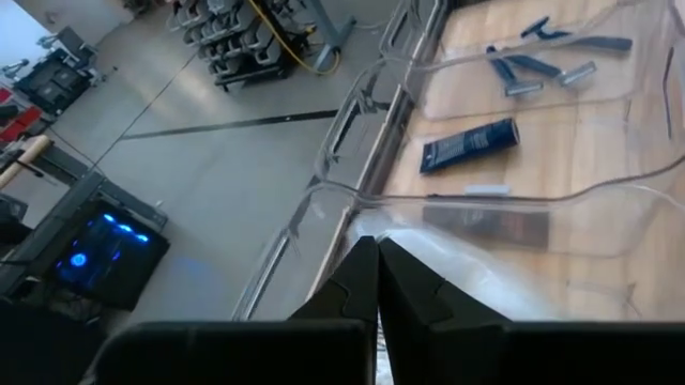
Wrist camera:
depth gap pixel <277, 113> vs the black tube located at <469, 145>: 2.21 m
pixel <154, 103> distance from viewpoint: 4.09 m
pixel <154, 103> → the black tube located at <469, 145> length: 4.56 m
